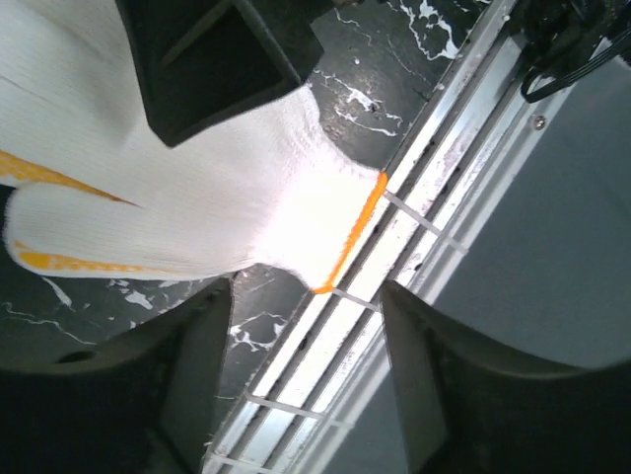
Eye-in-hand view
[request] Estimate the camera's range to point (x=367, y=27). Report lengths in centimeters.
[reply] 21.6 cm.
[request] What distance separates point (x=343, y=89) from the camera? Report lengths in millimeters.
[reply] 222 mm.
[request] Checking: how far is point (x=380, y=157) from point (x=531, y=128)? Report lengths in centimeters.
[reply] 12.6 cm.
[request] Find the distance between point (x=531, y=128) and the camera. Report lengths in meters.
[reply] 0.277 m.
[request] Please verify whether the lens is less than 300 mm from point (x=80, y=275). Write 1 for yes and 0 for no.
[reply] 1
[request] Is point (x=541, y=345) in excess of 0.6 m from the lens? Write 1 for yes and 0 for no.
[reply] 0
